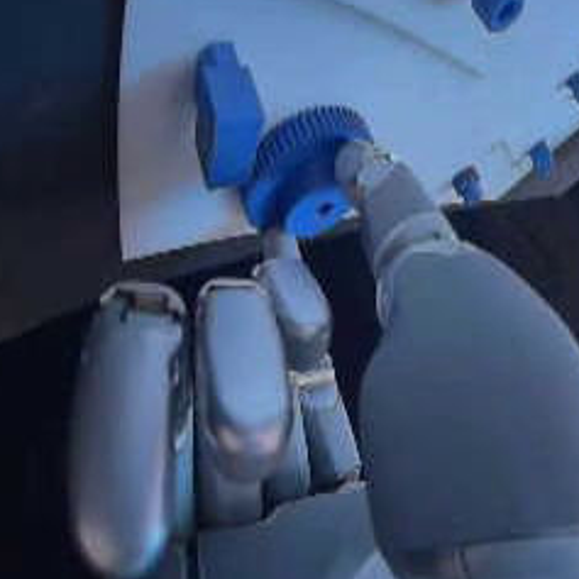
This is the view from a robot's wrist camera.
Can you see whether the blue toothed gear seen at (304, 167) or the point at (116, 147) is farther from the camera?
The blue toothed gear seen at (304, 167), I'd say.
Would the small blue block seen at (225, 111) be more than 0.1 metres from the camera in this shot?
no
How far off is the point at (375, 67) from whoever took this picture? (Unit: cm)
Maybe 10 centimetres.
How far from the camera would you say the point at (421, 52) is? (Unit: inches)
I'd estimate 4 inches.
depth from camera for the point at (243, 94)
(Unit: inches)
It's about 3 inches away.
